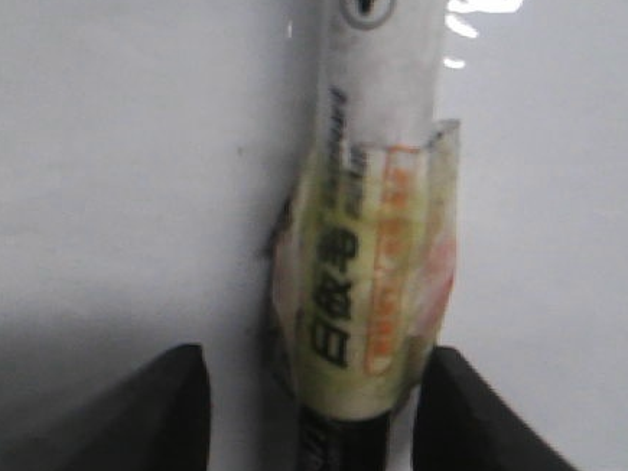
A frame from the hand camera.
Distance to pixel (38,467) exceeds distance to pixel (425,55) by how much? 0.041 m.
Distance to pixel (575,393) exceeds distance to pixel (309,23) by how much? 0.030 m.
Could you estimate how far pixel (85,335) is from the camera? 0.120 m.
